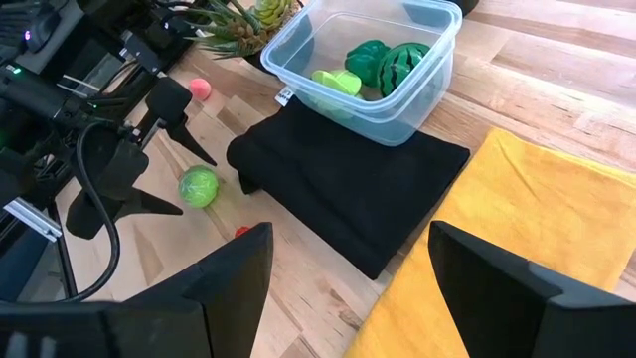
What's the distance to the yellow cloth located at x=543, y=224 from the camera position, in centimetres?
24 centimetres

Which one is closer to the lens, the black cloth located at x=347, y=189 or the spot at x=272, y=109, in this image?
the black cloth located at x=347, y=189

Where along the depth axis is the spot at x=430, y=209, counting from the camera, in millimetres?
277 millimetres

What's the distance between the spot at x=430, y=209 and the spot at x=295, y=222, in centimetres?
14 centimetres

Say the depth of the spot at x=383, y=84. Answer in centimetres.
30 centimetres

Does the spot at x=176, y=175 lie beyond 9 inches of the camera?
yes

